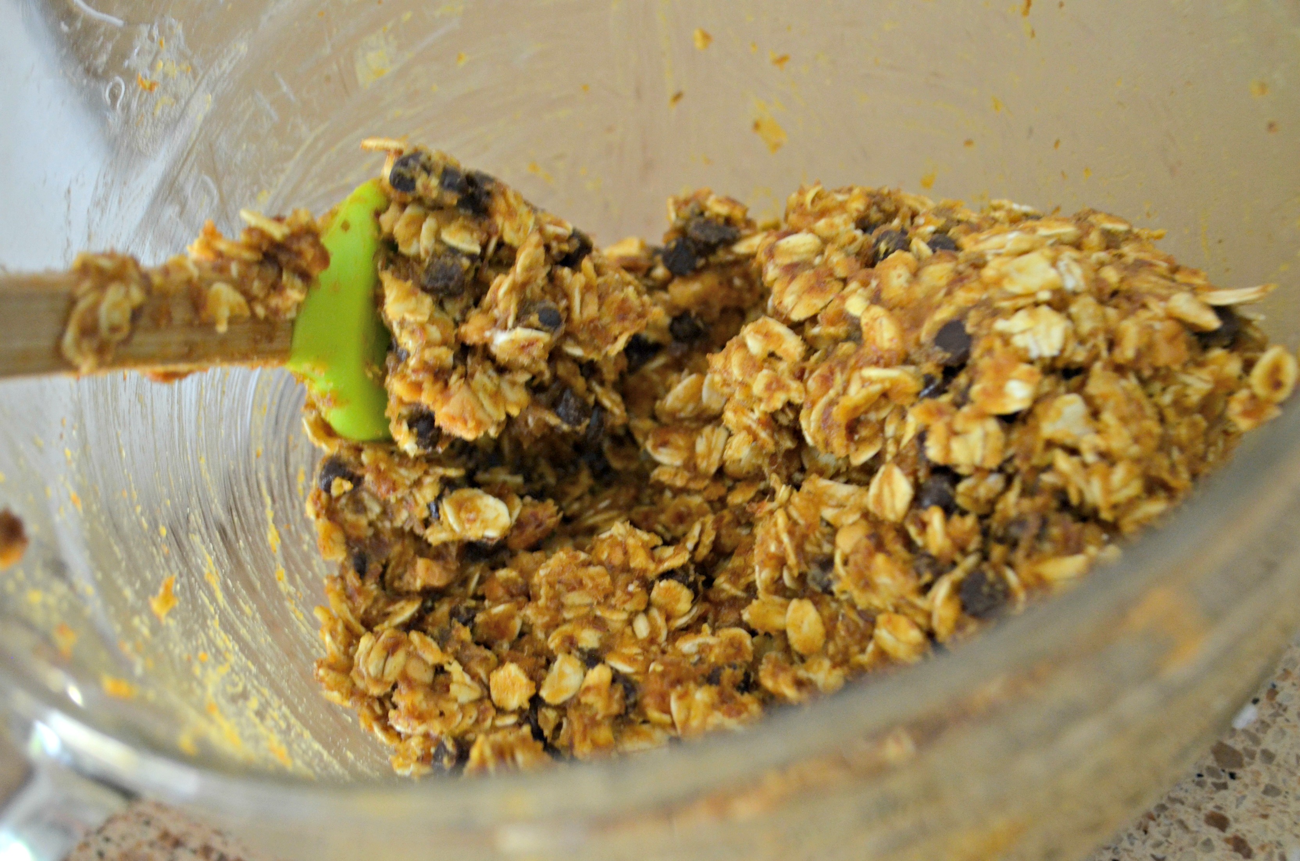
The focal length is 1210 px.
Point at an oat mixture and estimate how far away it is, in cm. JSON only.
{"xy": [742, 453], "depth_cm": 26.1}
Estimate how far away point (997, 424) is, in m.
0.211
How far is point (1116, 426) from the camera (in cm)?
20.5
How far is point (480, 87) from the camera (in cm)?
33.7
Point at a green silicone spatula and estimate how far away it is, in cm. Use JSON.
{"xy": [347, 323], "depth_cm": 25.3}
